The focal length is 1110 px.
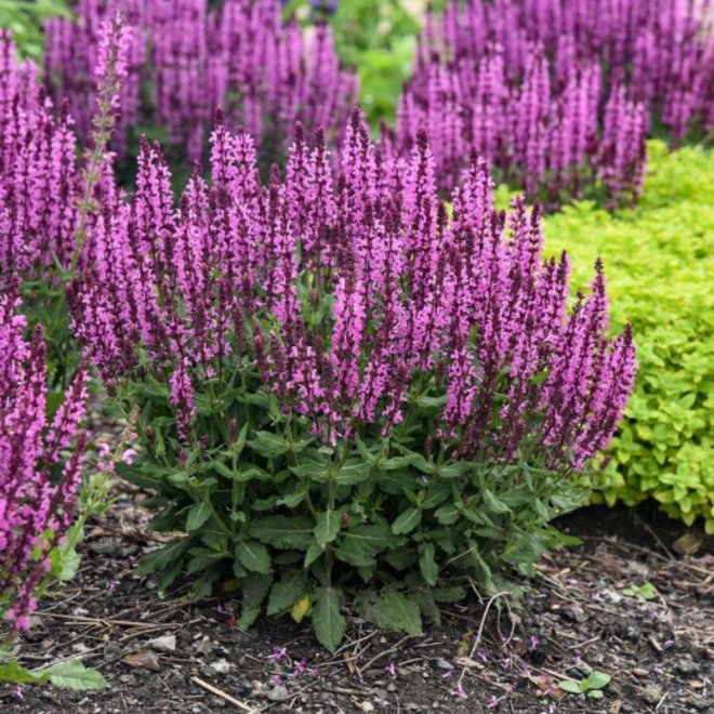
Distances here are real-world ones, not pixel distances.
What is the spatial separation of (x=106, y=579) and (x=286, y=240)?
4.95 ft

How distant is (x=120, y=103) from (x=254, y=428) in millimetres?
4393

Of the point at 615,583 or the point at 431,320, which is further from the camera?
the point at 615,583

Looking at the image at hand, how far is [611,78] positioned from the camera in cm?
780

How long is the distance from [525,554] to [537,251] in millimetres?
1061

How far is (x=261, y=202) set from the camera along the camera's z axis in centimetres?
363

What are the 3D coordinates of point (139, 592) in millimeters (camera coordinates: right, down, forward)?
(-780, 842, 3986)

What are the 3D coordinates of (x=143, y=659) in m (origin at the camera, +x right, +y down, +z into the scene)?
(-0.68, 0.97, 3.56)

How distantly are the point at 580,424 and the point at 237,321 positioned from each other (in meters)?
1.21

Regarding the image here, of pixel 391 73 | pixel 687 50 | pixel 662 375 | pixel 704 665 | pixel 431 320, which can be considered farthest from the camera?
pixel 391 73

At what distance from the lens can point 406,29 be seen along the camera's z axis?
12.4 meters

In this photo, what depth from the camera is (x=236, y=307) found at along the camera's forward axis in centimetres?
350

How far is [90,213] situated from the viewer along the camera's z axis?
4.42 meters

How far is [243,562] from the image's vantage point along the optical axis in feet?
11.8

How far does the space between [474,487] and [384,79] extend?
7445 millimetres

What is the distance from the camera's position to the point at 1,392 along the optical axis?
2.95 metres

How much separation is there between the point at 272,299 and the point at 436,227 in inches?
25.4

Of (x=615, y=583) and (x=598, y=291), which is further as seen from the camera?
(x=615, y=583)

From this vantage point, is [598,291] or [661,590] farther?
[661,590]

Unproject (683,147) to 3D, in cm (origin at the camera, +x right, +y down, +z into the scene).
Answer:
(227, -146, 776)

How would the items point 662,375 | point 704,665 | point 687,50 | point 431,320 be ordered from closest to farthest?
point 431,320
point 704,665
point 662,375
point 687,50

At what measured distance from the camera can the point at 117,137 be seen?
7.37m

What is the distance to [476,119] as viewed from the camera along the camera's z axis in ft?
21.4
